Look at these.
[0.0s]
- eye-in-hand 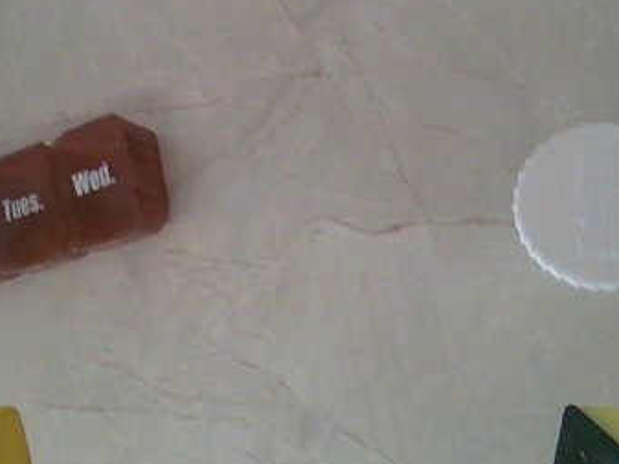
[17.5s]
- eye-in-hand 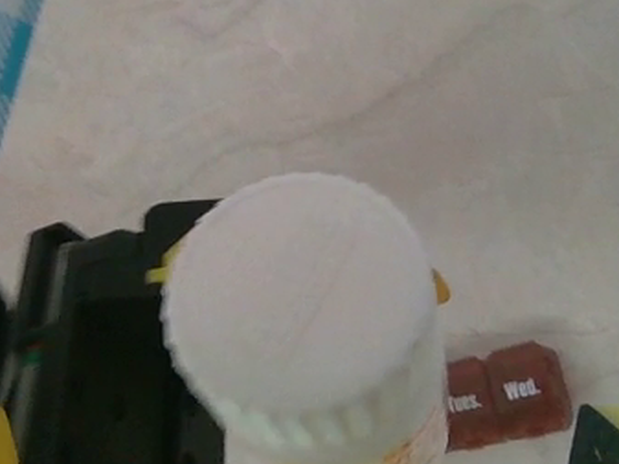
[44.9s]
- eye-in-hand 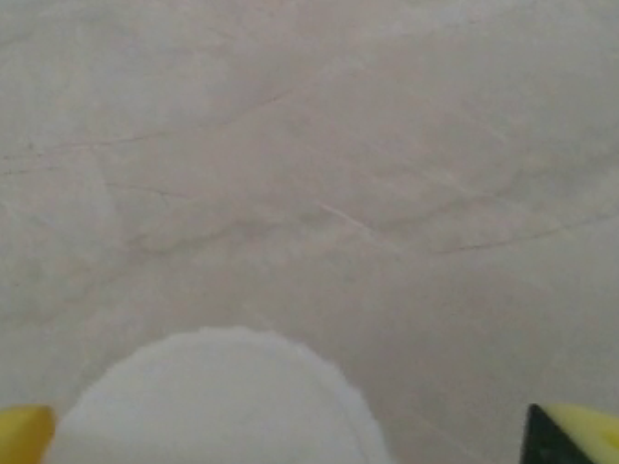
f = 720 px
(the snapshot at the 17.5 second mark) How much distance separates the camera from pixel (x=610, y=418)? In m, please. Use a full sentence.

Pixel (x=610, y=418) sits 0.09 m from the camera.

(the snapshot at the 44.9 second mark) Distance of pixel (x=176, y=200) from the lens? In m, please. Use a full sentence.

Pixel (x=176, y=200) sits 0.20 m from the camera.

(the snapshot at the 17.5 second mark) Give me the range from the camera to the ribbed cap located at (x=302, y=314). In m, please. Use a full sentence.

The estimated depth of the ribbed cap located at (x=302, y=314) from the camera is 0.10 m.

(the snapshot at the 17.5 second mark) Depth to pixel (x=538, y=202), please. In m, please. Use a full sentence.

Pixel (x=538, y=202) lies at roughly 0.37 m from the camera.

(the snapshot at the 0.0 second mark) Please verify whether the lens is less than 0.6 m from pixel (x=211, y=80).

yes

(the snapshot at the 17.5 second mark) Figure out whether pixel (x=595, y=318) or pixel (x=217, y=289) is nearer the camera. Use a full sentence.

Looking at pixel (x=217, y=289) and pixel (x=595, y=318), the camera sits closer to pixel (x=217, y=289).

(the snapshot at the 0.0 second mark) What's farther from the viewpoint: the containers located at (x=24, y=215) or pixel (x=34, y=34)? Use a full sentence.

Between the containers located at (x=24, y=215) and pixel (x=34, y=34), the one lying at greater depth is pixel (x=34, y=34).

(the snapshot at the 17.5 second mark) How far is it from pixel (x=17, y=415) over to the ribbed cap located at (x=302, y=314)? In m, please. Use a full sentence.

A string stretched from pixel (x=17, y=415) to the ribbed cap located at (x=302, y=314) would measure 0.09 m.

